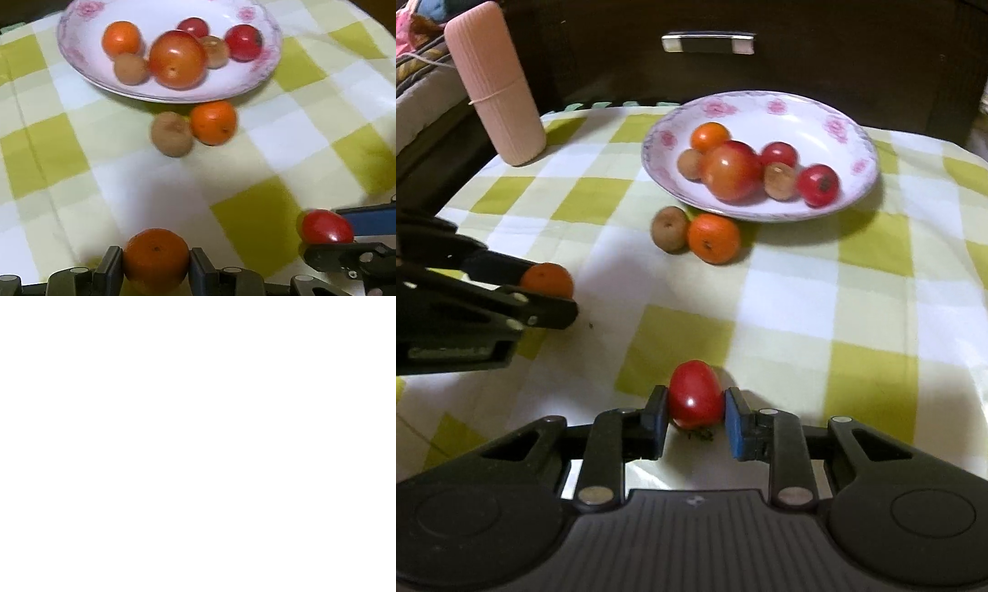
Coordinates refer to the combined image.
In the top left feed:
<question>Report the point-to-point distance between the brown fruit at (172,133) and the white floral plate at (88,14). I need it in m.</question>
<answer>0.156</answer>
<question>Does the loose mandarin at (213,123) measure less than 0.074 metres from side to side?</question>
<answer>Yes.</answer>
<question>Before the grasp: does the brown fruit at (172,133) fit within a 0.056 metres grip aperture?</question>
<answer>Yes.</answer>
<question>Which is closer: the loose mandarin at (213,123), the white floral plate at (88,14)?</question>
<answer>loose mandarin</answer>
